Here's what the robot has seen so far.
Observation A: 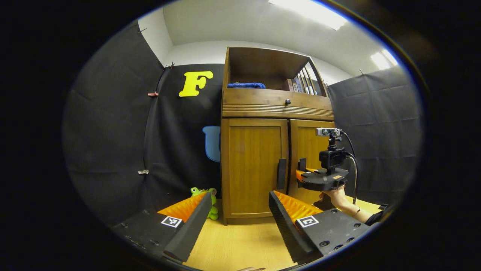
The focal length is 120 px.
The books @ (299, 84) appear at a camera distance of 0.78 m.
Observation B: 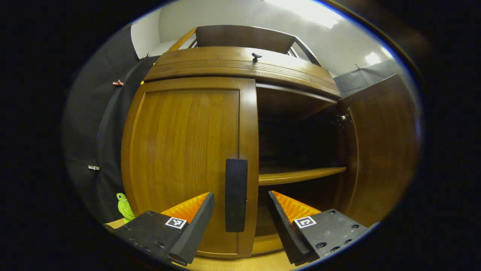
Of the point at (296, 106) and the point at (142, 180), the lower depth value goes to the point at (142, 180).
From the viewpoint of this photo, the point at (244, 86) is 0.21 m away.
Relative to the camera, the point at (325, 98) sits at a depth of 0.25 m.
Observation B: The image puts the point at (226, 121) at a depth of 0.19 m.
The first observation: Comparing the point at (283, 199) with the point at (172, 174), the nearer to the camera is the point at (283, 199).
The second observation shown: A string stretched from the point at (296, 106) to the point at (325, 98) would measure 0.10 m.
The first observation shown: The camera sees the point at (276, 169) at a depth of 0.47 m.
